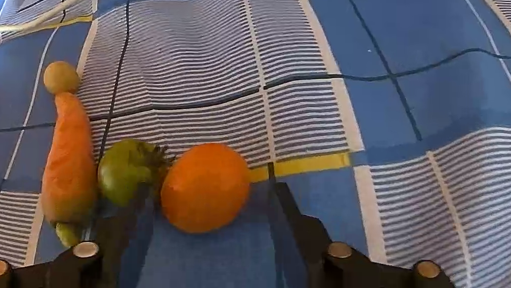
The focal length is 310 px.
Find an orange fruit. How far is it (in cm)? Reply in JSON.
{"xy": [205, 188], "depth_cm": 11.2}
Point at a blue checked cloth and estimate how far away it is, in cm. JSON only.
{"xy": [416, 71], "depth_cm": 14.8}
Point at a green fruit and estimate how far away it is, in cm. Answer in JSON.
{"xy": [129, 163], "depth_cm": 12.7}
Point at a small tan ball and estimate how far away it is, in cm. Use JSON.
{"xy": [59, 76], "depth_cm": 19.3}
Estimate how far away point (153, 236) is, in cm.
13.1
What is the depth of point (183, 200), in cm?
11.3
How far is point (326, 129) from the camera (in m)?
0.142
